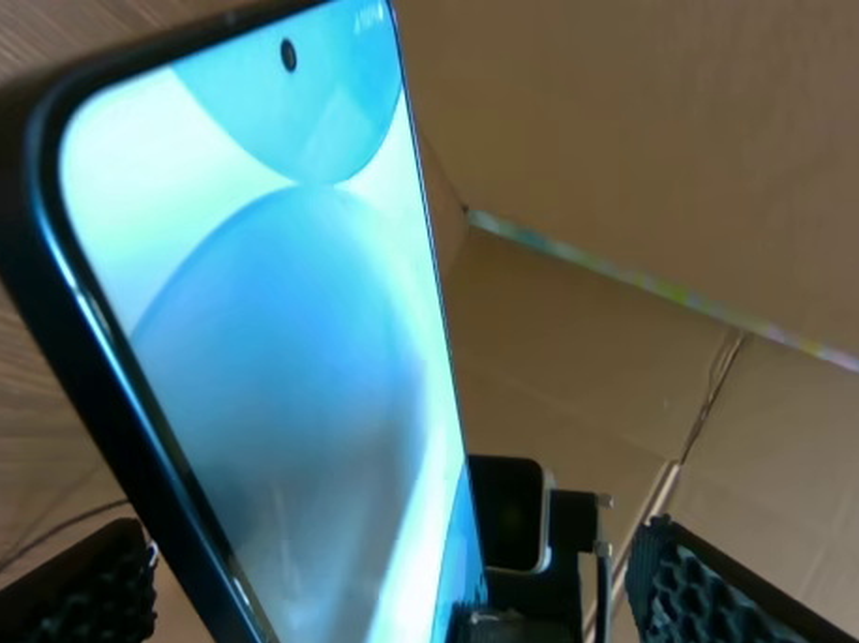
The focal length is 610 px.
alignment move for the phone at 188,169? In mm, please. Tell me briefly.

Translate 15 millimetres to the left and 63 millimetres up.

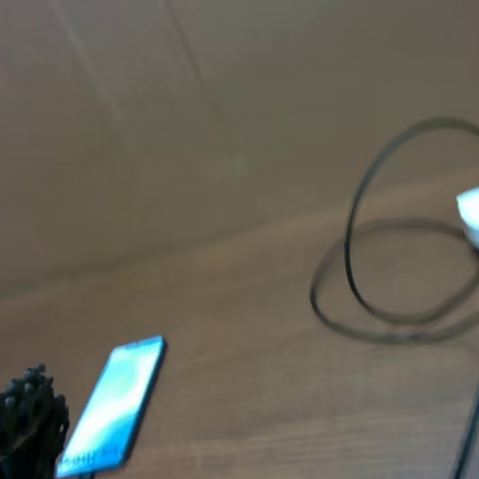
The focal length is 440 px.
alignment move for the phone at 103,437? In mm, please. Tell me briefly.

Translate 177 millimetres to the left and 273 millimetres down.

